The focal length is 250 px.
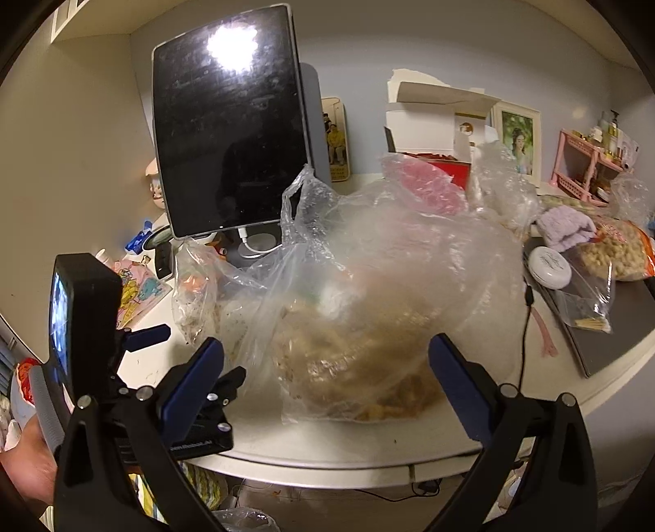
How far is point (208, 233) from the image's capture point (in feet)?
1.060

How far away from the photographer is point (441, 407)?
18.3cm

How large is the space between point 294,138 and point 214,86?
0.139 metres

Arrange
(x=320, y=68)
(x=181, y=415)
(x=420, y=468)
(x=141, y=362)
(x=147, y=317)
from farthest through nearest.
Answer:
(x=320, y=68) → (x=147, y=317) → (x=141, y=362) → (x=420, y=468) → (x=181, y=415)

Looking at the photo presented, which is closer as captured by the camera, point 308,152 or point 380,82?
point 308,152

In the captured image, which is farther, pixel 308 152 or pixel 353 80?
pixel 353 80

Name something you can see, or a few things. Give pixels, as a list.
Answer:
- big clear plastic bag (388, 295)
- smaller clear zip bag (197, 299)
- white round case (547, 265)
- pink shelf (589, 163)
- snack bag (614, 250)

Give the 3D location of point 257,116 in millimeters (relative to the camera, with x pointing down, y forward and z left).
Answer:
(-192, 263, 83)

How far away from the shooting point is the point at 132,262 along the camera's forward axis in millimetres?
385

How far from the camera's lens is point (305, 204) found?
0.807 feet

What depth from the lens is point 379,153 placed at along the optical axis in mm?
560

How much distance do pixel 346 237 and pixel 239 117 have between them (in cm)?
21.3

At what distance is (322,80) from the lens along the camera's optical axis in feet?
1.467

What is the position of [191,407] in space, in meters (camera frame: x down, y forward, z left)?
(0.050, 0.072, 0.048)

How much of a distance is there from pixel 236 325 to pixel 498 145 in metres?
0.404

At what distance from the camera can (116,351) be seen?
5.61 inches

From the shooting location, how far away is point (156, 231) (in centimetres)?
48.0

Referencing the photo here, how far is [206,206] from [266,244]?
0.378 ft
